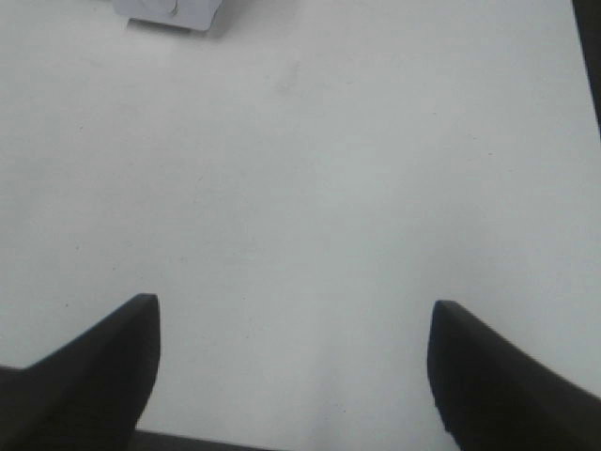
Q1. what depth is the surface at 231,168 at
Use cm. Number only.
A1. 39.9

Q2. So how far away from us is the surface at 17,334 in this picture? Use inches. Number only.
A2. 12.8

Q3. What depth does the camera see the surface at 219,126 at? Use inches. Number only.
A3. 16.4

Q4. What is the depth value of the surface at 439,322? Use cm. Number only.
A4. 11.6

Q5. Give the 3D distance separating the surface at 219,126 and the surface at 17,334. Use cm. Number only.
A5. 22.1

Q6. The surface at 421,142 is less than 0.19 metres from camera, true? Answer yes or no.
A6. no

